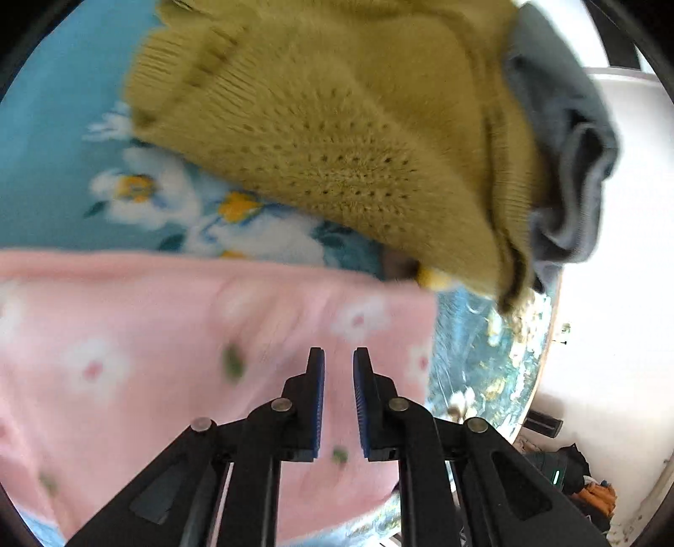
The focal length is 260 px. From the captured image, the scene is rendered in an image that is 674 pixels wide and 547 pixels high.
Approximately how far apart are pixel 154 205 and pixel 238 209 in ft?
0.142

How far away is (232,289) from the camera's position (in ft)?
0.396

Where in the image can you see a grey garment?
[569, 147]

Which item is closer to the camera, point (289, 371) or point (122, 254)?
point (122, 254)

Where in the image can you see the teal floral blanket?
[51, 126]

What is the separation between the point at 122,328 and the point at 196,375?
4.5 centimetres

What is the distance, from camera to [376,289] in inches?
6.53

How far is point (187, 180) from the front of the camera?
101mm

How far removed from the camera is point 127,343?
0.304 ft

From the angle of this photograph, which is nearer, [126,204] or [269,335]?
[126,204]

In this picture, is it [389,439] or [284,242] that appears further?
[284,242]

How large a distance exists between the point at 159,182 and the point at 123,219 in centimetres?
2.5

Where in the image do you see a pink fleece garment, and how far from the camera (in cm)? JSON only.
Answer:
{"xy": [169, 337], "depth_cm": 10.4}

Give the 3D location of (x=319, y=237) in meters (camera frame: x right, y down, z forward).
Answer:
(-0.009, -0.028, 0.143)

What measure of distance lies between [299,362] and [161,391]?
0.260 ft

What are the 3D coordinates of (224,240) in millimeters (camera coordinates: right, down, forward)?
(-54, -23, 117)

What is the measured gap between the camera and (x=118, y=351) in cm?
9.0

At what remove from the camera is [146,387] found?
0.319 ft

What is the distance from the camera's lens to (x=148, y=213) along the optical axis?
3.72 inches

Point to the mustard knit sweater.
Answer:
[337,126]

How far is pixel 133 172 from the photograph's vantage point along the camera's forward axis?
0.085m
